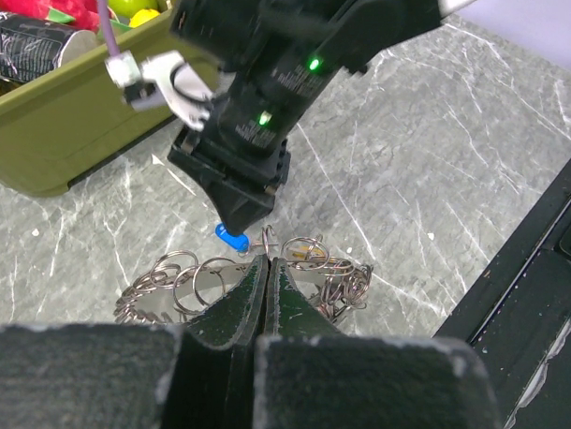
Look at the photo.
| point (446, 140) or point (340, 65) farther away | Point (446, 140). |
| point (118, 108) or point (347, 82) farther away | Point (347, 82). |
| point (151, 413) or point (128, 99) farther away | Point (128, 99). |
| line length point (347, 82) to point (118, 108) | 14 inches. |
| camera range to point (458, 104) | 23 inches. |
